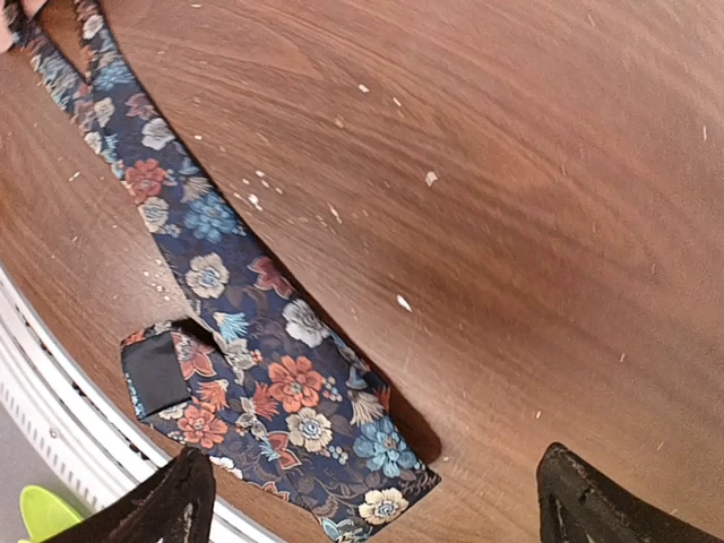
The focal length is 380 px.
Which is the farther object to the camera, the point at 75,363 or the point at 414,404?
the point at 75,363

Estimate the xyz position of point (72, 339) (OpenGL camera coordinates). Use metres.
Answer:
(-0.232, -0.056, -0.237)

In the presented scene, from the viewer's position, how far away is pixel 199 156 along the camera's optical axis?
22.1 centimetres

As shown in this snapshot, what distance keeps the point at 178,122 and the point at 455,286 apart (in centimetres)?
20.5

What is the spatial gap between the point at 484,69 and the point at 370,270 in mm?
136

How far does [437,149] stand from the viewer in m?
0.201

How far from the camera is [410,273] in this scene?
0.202 meters

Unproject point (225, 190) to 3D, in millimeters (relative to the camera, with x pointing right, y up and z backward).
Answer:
(-86, 47, -218)

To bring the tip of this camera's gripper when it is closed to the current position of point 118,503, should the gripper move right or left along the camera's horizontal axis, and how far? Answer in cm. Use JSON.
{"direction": "left", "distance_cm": 5.5}

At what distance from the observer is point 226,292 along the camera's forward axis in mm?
203

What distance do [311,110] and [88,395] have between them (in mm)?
268

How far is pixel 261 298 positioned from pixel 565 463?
166mm

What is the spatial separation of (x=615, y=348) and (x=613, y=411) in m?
0.039

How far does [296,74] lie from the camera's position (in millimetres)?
212

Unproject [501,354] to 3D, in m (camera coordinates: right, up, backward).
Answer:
(0.072, -0.046, -0.196)

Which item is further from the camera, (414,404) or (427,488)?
(414,404)

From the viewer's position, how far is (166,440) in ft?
0.735

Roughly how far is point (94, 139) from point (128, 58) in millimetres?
72

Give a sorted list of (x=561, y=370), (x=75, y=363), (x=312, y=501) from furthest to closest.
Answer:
(x=75, y=363) → (x=561, y=370) → (x=312, y=501)

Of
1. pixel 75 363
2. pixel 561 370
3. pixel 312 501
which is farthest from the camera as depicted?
pixel 75 363

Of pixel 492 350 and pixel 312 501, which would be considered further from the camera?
pixel 492 350

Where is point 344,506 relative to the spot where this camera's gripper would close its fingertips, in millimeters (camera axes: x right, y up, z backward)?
(-13, -64, -75)

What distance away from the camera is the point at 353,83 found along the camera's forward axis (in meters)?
0.207

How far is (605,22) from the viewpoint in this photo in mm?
185

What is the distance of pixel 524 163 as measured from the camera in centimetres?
19.4

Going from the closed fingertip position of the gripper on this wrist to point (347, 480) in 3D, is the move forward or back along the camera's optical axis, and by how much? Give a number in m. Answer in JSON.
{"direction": "forward", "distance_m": 0.078}

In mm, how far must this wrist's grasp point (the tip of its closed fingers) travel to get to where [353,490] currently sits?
95
